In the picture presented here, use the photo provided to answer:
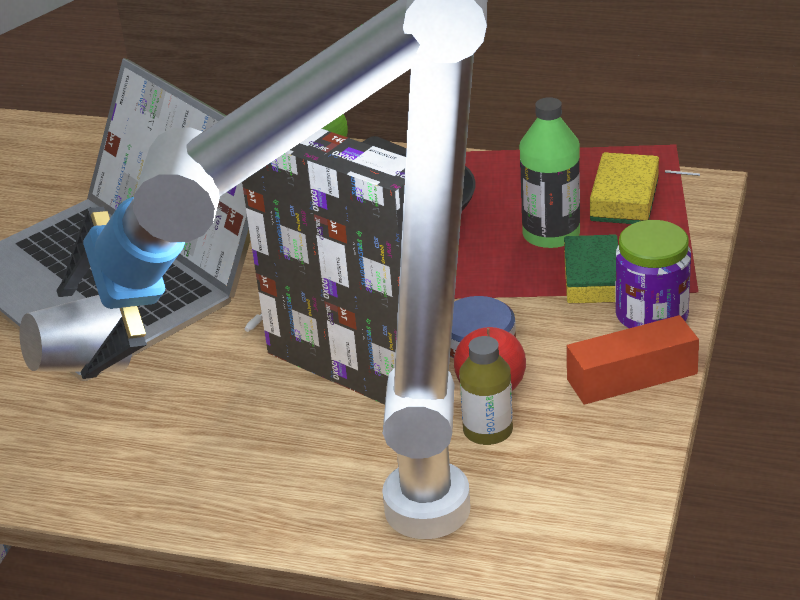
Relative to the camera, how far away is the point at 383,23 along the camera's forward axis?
129.8cm

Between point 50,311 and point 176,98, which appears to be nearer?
point 50,311

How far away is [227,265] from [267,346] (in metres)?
0.135

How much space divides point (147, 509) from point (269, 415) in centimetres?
17.8

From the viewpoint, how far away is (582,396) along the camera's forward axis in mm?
1755

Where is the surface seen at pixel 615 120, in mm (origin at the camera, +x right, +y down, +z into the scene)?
(489, -407, 3779)

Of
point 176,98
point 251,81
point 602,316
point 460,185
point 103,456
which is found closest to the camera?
point 460,185

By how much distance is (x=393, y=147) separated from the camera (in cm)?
219.1

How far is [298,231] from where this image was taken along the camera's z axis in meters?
1.717

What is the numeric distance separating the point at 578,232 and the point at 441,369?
1.777ft

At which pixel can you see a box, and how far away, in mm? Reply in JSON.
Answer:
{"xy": [330, 258], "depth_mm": 1707}

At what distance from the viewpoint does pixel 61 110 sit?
3999 millimetres

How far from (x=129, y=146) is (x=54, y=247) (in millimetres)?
156

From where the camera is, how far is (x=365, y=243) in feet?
5.446

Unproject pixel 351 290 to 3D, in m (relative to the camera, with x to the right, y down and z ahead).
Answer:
(-0.050, -0.010, 1.713)

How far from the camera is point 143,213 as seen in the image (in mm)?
1302

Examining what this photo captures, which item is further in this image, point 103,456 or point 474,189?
point 474,189

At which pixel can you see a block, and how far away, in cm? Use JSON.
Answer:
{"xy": [632, 359], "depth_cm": 174.4}

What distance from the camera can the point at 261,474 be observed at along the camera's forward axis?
1707mm
